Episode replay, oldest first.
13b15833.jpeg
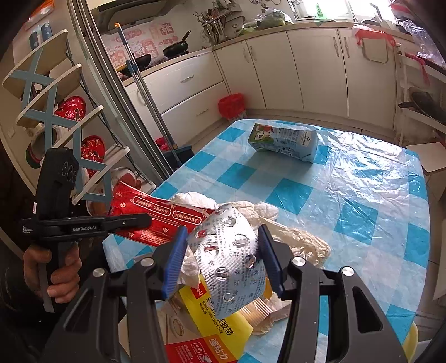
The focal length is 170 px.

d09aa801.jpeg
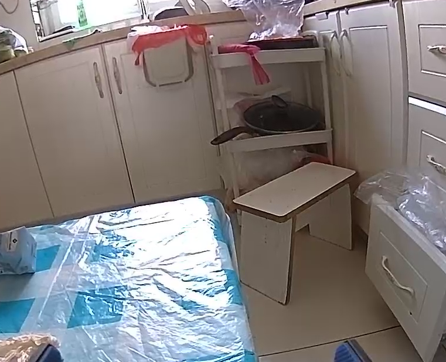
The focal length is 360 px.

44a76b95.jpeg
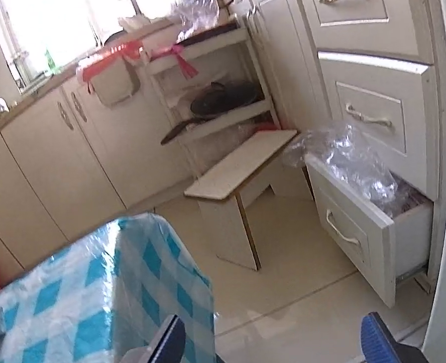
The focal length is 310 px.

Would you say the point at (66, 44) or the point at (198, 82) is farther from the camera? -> the point at (66, 44)
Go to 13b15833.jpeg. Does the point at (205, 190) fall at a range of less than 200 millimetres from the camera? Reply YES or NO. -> NO
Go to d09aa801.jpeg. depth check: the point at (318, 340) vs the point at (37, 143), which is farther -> the point at (37, 143)
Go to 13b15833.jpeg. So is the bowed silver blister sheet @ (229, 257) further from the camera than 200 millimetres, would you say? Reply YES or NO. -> NO
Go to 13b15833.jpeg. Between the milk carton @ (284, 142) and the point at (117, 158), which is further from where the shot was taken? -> the point at (117, 158)
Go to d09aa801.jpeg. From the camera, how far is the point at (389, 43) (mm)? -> 737 millimetres
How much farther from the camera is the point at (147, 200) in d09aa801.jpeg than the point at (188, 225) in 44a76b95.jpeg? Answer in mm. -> 257 millimetres
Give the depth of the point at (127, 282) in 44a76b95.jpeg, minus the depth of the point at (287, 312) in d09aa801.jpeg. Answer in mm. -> -513 millimetres
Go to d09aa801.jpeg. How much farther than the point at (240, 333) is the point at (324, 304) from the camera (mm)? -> 618 millimetres
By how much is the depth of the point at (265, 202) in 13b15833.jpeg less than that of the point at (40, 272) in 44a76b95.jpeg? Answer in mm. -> 190 millimetres
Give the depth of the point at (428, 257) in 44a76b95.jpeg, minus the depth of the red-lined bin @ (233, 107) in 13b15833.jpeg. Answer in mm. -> -876 millimetres
